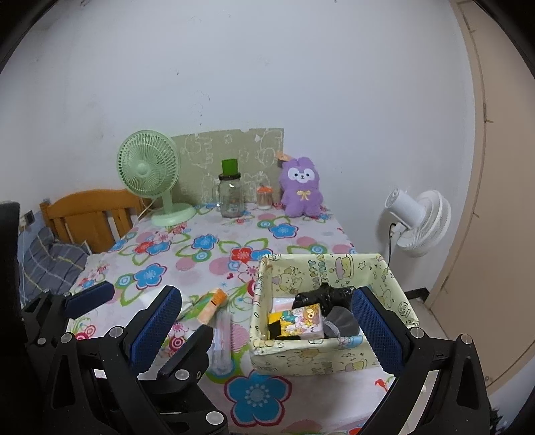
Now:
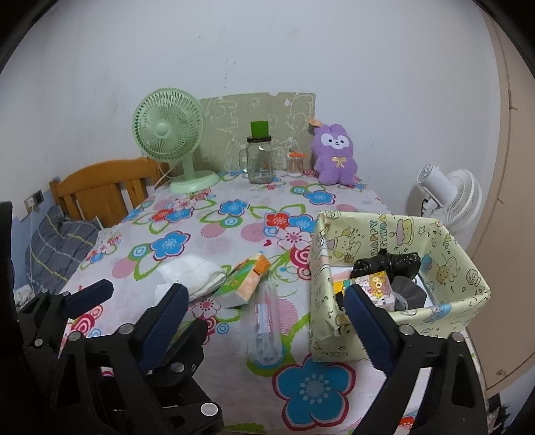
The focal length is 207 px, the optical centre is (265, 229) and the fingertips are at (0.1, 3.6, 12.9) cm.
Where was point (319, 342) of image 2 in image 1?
[251, 359]
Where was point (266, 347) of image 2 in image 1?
[219, 360]
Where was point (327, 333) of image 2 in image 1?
[252, 353]
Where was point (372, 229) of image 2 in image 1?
[311, 267]
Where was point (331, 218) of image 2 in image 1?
[273, 259]
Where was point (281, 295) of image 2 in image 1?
[236, 321]
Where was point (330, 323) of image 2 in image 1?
[250, 345]
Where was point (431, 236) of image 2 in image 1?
[373, 269]
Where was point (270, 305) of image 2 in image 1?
[223, 329]
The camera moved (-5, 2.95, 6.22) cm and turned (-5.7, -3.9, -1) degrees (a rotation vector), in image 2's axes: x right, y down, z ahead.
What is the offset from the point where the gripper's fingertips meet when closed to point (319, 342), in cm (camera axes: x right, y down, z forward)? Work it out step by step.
In image 1: (251, 359)
Lens distortion: too large to triangulate
Depth by eye ≈ 15.3 cm
Right of the camera ≈ 4.5 cm
Down from the camera ≈ 9.6 cm
From the fingertips = (right, down, depth) - fingertips = (4.5, 9.6, 15.3) - (0.1, 3.6, 12.9) = (4.4, 6.0, 2.4) cm
Between the fingers? no
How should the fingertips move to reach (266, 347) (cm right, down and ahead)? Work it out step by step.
In image 1: (219, 360)
Lens distortion: too large to triangulate
Depth by eye ≈ 18.9 cm
Right of the camera ≈ 0.0 cm
Down from the camera ≈ 12.2 cm
From the fingertips = (right, down, depth) - fingertips = (0.0, 12.2, 18.9) - (0.1, 3.6, 12.9) = (-0.1, 8.6, 6.0) cm
Between the fingers? no
